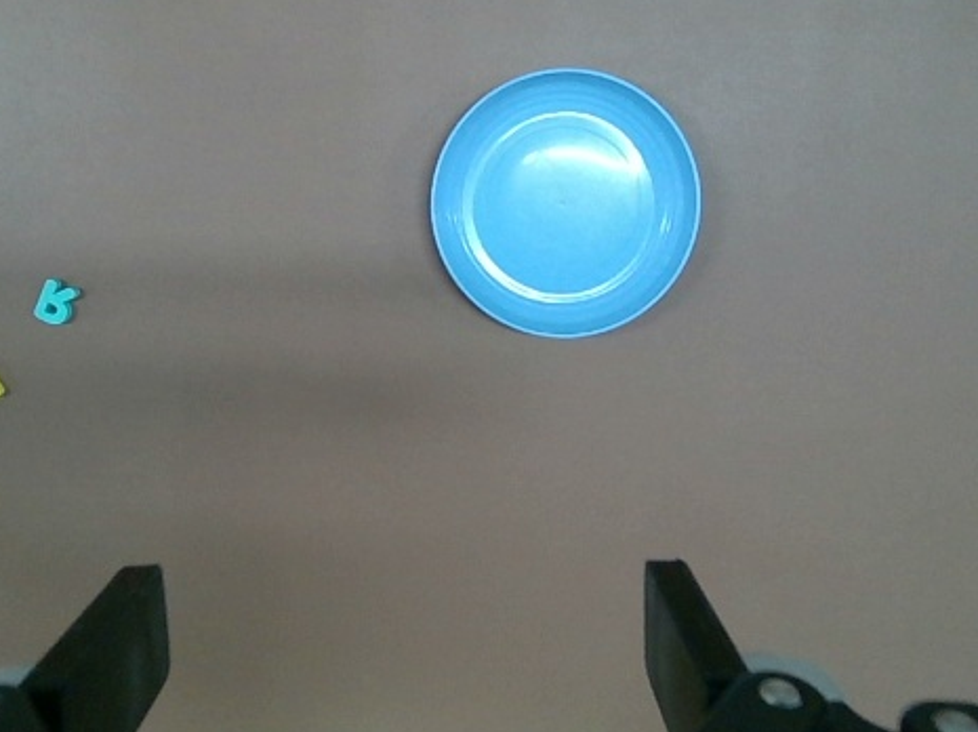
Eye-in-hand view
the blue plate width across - 7.7 inches
